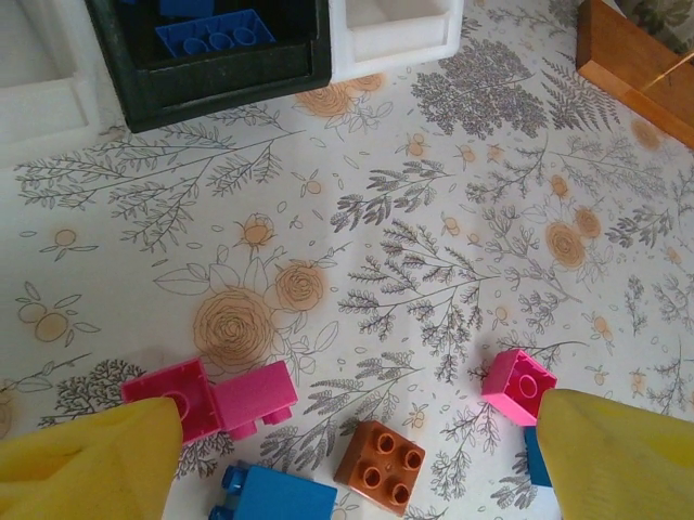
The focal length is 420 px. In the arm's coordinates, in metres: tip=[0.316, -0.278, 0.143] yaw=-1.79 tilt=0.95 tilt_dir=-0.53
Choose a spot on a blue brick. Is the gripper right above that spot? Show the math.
Blue brick: at (264, 493)
Going straight down, the gripper lands at: (255, 437)
Offset right in the picture ~ 0.000 m
Offset up in the picture ~ -0.022 m
Picture right, in the arm's axes = (cos(yaw), sin(yaw)) = (cos(-1.79), sin(-1.79)) = (-0.217, -0.976)
Picture up, in the arm's axes = (-sin(yaw), cos(yaw)) = (0.976, -0.217)
Move = offset right * picture right + offset up * picture up = 0.000 * (-0.217, -0.976) + (-0.022) * (0.976, -0.217) = (-0.021, 0.005) m
Goal = tip + move = (0.316, -0.278) + (-0.021, 0.005) = (0.295, -0.273) m
Distance to move = sqrt((-0.021)**2 + 0.005**2) = 0.022 m
Lined up (within 0.02 m)? 0.022 >= 0.02, so no
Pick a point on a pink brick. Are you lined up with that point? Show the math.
Pink brick: at (516, 381)
Going straight down, the gripper lands at: (255, 437)
Offset right in the picture ~ 0.143 m
Offset up in the picture ~ 0.030 m
Picture right, in the arm's axes = (cos(yaw), sin(yaw)) = (cos(-1.79), sin(-1.79)) = (-0.217, -0.976)
Picture up, in the arm's axes = (-sin(yaw), cos(yaw)) = (0.976, -0.217)
Move = offset right * picture right + offset up * picture up = 0.143 * (-0.217, -0.976) + 0.030 * (0.976, -0.217) = (-0.002, -0.146) m
Goal = tip + move = (0.316, -0.278) + (-0.002, -0.146) = (0.314, -0.424) m
Distance to move = sqrt((-0.002)**2 + (-0.146)**2) = 0.146 m
Lined up (within 0.02 m)? 0.146 >= 0.02, so no
